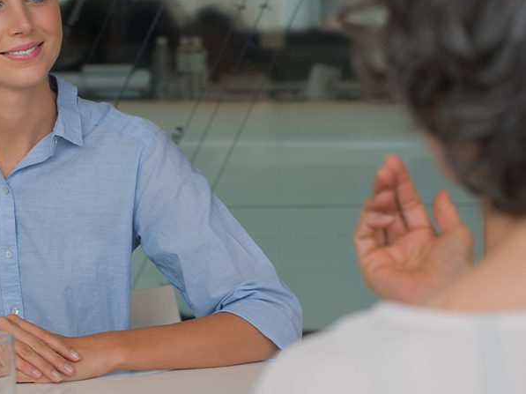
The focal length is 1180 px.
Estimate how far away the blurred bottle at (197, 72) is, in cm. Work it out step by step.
Edges: (195, 36), (200, 99)
True size ≈ 20.6 cm
Size in the image = √((200 - 195)² + (99 - 36)²) = 63 px
Depth = focal length × true size / size in the image = 1180 × 20.6 / 63 = 385.8 cm
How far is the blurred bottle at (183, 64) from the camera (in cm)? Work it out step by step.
Edges: (182, 37), (184, 99)
True size ≈ 20.5 cm
Size in the image = √((184 - 182)² + (99 - 37)²) = 62 px
Depth = focal length × true size / size in the image = 1180 × 20.5 / 62 = 390.2 cm
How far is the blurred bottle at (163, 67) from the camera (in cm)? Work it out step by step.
Edges: (161, 36), (162, 99)
True size ≈ 20.8 cm
Size in the image = √((162 - 161)² + (99 - 36)²) = 63 px
Depth = focal length × true size / size in the image = 1180 × 20.8 / 63 = 389.6 cm
